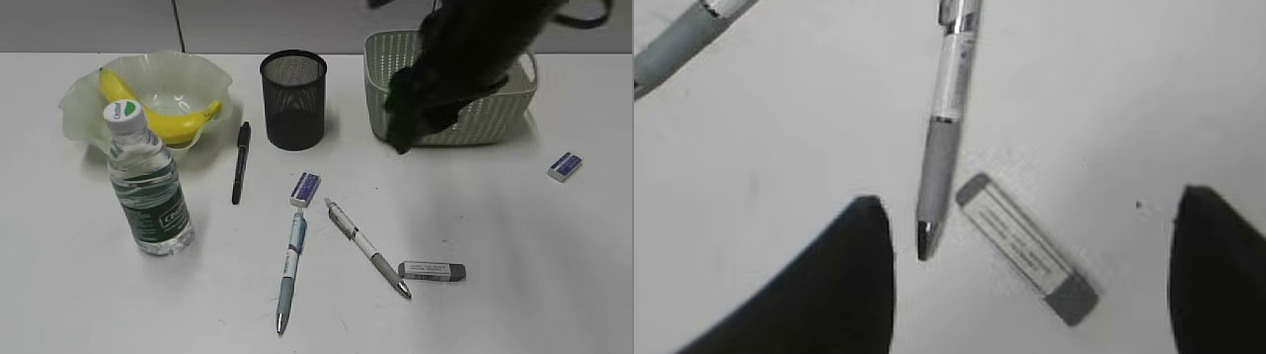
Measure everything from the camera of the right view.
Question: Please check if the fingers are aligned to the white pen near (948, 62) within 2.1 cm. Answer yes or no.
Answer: no

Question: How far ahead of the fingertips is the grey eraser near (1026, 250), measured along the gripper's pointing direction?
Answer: around 12 cm

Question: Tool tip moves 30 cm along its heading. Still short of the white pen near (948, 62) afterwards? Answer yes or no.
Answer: no

